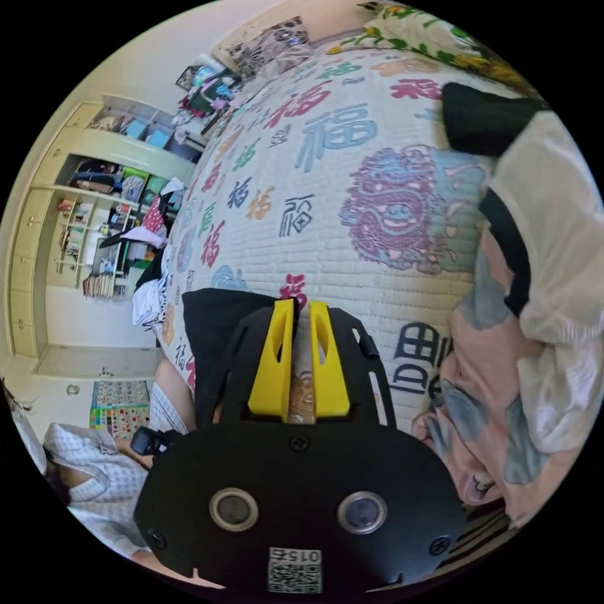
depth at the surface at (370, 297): 0.162 m.
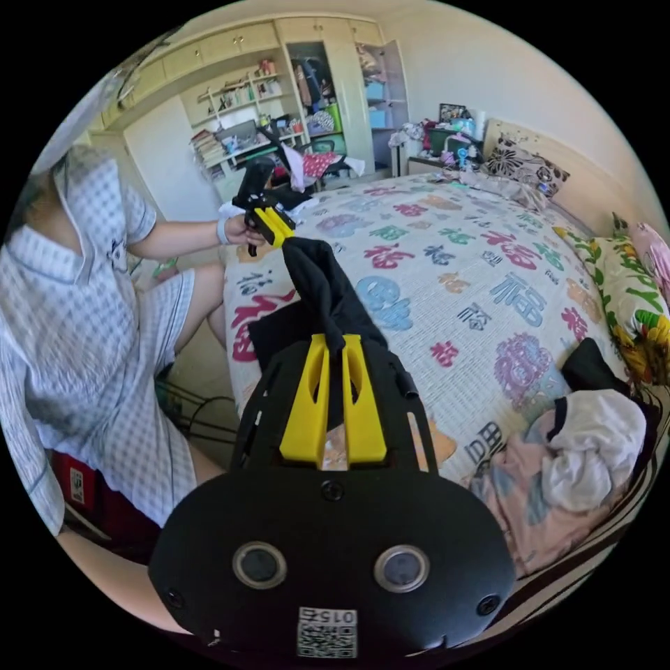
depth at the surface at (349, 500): 0.042 m.
